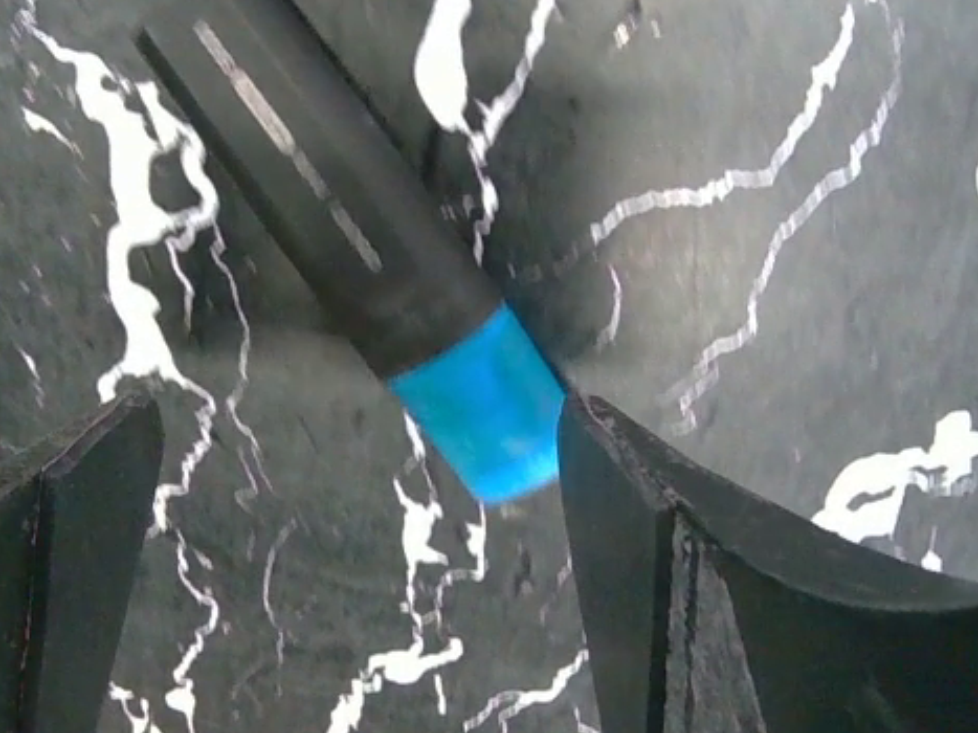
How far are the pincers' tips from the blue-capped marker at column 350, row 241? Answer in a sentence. The separation between the fingertips and the blue-capped marker at column 350, row 241 measures 1.1 inches.
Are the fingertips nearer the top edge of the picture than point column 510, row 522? Yes.
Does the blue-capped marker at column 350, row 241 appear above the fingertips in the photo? Yes.
